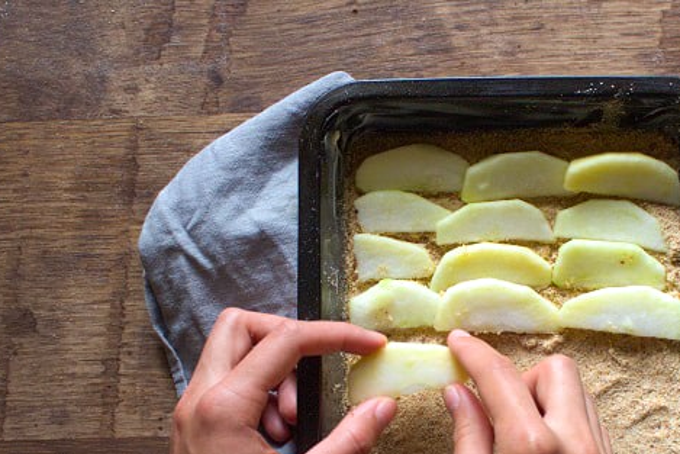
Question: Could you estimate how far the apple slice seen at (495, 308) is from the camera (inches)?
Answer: I'd estimate 26.2 in.

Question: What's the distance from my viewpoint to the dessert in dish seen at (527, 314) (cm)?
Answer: About 66.7 cm from the camera.

